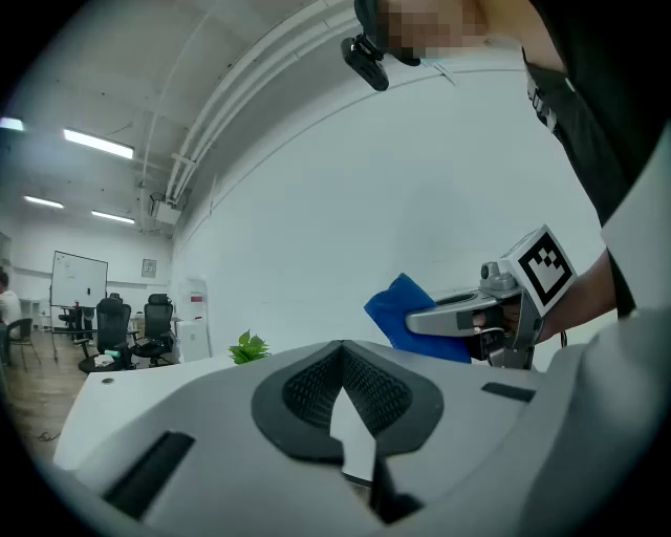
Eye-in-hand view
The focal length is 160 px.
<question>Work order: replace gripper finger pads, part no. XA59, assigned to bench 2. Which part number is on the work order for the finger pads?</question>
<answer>The part number is XA59.</answer>
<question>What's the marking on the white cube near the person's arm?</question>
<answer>It has a black and white square fiducial-style pattern.</answer>
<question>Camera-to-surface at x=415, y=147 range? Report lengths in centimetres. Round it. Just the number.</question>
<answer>51</answer>
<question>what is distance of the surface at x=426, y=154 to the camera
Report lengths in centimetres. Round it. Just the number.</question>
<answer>48</answer>
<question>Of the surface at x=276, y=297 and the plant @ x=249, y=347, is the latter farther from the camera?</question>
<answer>No</answer>
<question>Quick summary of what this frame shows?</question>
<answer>A person in dark clothing works a hand-held gripper holding something blue by a white table, with office chairs and a whiteboard in the background.</answer>
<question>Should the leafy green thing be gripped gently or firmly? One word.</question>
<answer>Gently</answer>
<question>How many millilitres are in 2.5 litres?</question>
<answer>There are 2500 millilitres in 2.5 litres.</answer>
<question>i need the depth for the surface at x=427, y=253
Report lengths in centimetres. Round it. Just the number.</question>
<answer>46</answer>
